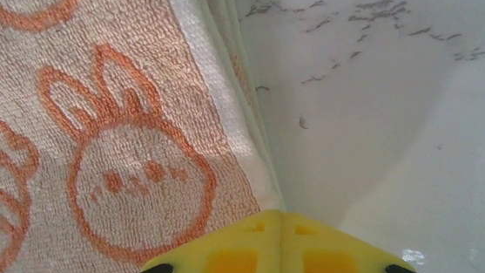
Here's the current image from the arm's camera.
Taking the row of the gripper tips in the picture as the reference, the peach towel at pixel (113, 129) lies above it.
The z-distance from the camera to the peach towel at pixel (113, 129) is 9.9 centimetres.
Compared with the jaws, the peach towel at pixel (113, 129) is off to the left.
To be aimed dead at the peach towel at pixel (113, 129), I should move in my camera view up.
